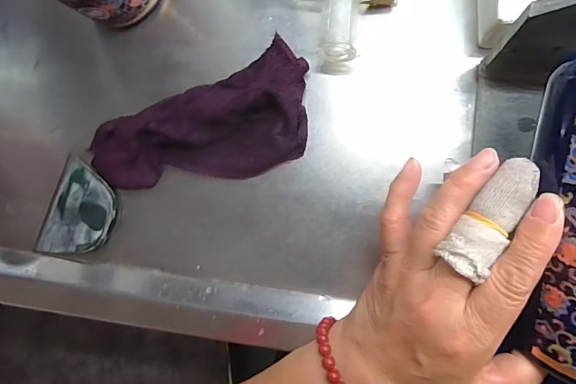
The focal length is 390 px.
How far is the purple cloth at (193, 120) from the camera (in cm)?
31.1
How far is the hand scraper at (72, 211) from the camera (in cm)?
32.4
